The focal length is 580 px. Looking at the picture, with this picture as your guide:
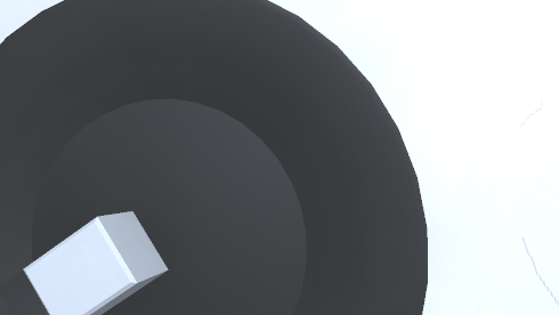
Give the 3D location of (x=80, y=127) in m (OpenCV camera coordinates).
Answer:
(-0.083, -0.013, 0.244)

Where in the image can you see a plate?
[207, 176]

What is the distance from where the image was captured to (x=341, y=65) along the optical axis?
0.209m

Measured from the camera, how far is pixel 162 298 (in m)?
0.235

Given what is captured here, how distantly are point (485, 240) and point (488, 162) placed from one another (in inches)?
1.12

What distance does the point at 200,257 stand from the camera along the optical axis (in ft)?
0.761

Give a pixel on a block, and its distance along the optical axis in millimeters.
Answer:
[95, 269], 208 millimeters

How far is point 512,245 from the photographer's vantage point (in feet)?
0.693

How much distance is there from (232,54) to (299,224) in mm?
70

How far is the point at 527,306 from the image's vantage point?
21.0 centimetres

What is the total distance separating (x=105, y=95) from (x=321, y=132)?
9.1 cm

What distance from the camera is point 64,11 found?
232 mm

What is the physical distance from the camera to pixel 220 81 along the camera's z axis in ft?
0.746

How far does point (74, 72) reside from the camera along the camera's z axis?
0.780 feet

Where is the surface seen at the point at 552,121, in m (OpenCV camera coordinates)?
(0.098, -0.013, 0.210)

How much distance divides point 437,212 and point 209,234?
89 mm
